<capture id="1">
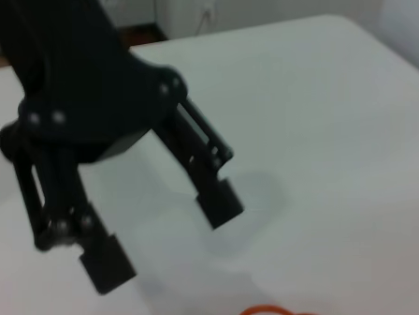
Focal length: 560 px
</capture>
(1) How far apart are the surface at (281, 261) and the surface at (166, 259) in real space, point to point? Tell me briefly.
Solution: roughly 84 mm
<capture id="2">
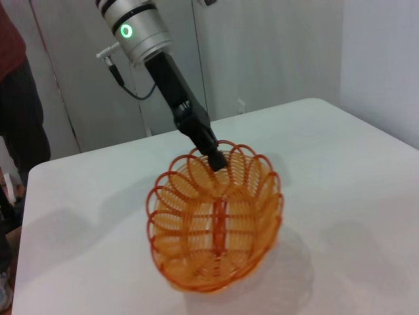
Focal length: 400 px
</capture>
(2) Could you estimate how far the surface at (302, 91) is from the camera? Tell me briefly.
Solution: Approximately 1034 mm.
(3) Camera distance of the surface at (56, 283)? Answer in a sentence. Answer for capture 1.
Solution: That's 393 mm.
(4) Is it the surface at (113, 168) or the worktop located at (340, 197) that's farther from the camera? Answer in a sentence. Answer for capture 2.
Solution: It's the surface at (113, 168).
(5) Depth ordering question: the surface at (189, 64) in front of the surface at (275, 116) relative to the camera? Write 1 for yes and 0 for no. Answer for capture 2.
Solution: 0
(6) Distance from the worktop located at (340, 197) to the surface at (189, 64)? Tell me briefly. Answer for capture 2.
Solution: Roughly 1565 mm.
